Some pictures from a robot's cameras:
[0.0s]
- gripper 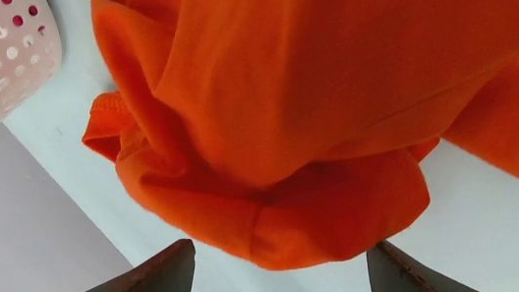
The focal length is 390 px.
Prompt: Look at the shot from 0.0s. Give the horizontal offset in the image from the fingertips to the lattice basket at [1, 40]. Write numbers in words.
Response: Left: one hundred fifty-three millimetres.

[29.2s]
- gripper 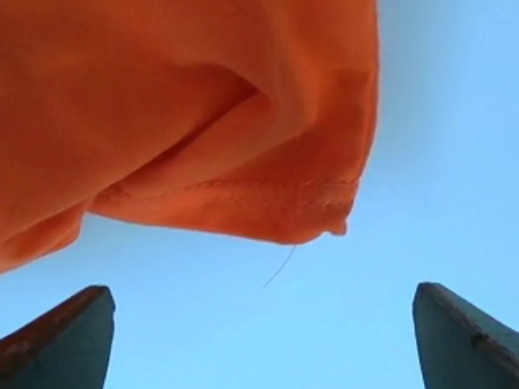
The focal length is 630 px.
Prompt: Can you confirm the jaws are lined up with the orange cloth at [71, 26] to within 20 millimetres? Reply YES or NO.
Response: NO.

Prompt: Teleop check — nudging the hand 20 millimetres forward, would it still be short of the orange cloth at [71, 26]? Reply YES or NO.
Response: YES.

